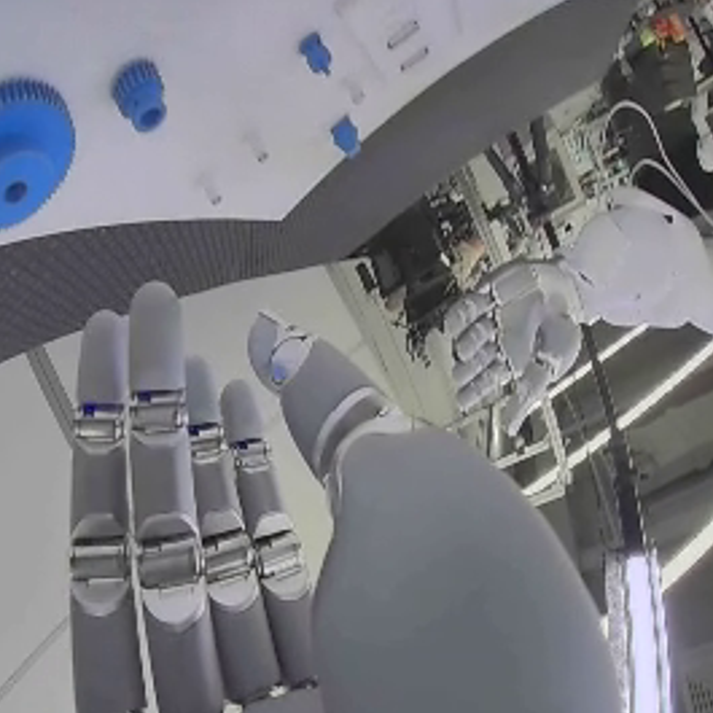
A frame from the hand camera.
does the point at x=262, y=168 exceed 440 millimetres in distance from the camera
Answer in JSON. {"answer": false}
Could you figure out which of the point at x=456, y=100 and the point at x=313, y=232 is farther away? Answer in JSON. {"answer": "point at x=313, y=232"}
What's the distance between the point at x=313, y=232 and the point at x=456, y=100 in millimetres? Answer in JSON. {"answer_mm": 257}
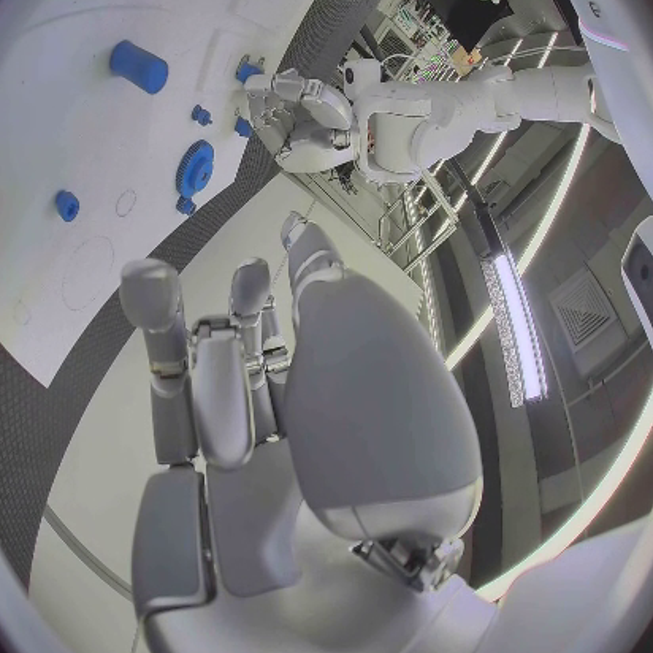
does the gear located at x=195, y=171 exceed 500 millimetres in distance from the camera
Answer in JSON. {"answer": false}
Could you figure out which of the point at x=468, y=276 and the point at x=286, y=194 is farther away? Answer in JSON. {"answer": "point at x=468, y=276"}
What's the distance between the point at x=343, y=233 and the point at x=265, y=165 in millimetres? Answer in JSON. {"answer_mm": 743}
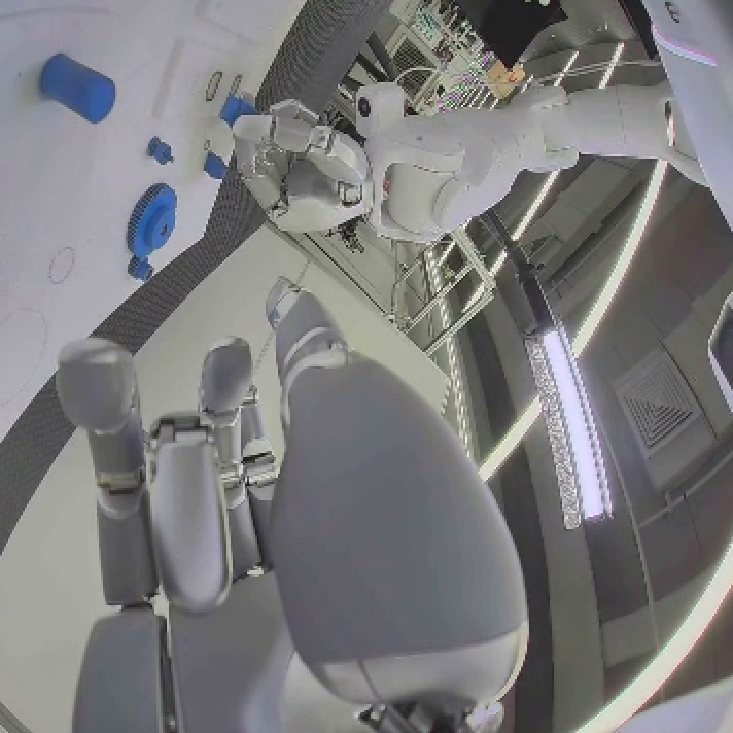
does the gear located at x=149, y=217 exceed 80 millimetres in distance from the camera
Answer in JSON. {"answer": true}
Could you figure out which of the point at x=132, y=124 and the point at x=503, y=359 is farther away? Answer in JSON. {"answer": "point at x=503, y=359"}
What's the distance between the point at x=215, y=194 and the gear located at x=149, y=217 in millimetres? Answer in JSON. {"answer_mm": 163}
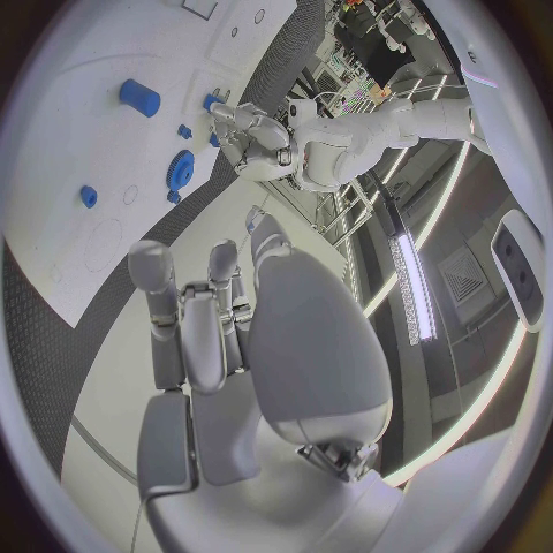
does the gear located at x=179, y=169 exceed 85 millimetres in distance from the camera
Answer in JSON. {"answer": true}
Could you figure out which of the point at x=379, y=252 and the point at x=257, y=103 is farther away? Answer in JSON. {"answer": "point at x=379, y=252"}
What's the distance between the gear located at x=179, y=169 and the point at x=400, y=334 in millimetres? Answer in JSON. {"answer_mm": 2803}
